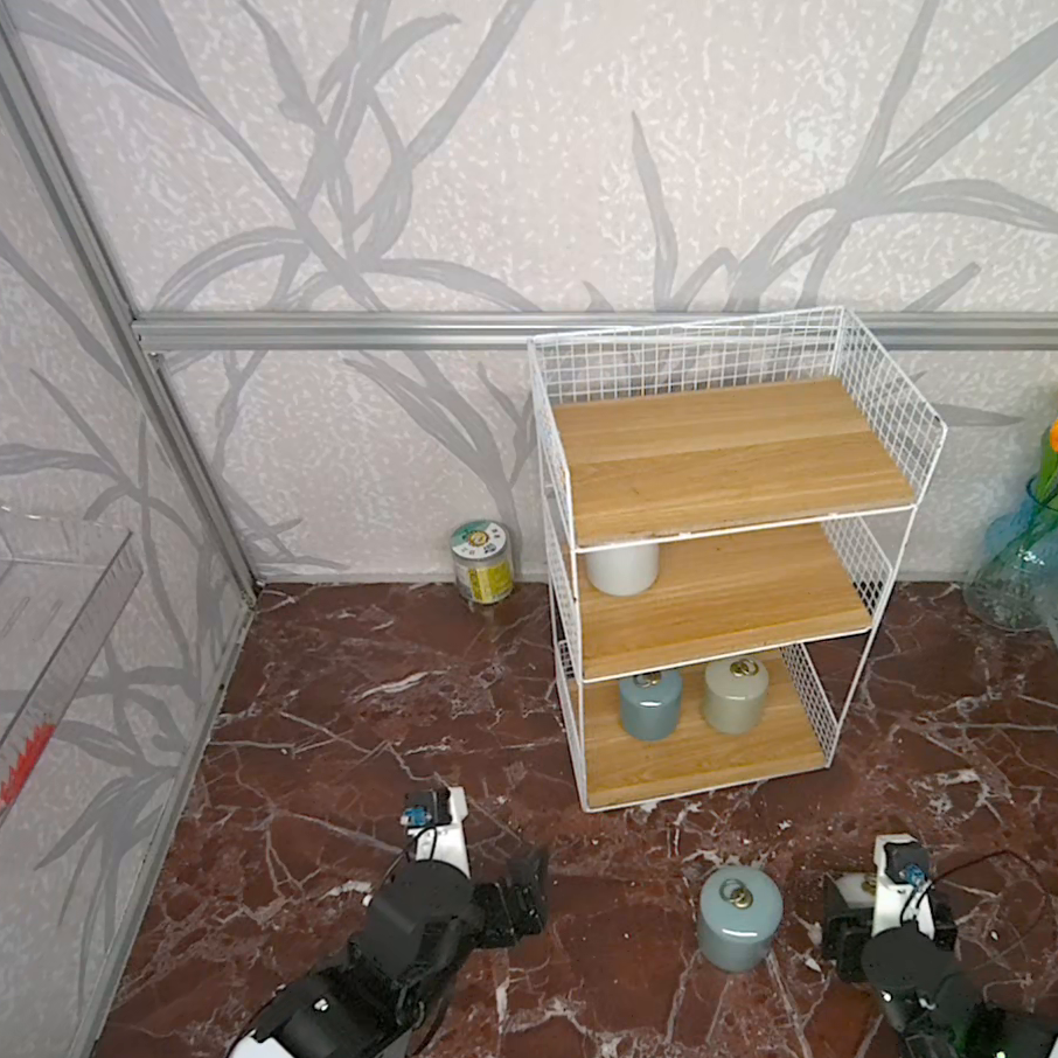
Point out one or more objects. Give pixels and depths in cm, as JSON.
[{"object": "blue glass vase", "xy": [1025, 570], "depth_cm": 112.8}, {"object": "small blue-grey canister", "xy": [652, 698], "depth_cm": 99.9}]
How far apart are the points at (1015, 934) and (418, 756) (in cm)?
69.9
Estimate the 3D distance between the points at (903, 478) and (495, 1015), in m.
0.637
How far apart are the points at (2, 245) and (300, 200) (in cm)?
27.1
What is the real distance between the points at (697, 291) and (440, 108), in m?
0.314
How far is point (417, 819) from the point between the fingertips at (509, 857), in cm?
14.9
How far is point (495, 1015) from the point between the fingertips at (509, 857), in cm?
16.9
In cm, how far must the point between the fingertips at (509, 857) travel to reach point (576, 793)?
19.2
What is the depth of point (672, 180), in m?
0.865
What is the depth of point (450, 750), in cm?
105.6
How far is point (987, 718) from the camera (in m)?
1.089
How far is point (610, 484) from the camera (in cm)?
73.6
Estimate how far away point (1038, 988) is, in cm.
87.3
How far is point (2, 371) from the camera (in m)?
0.795
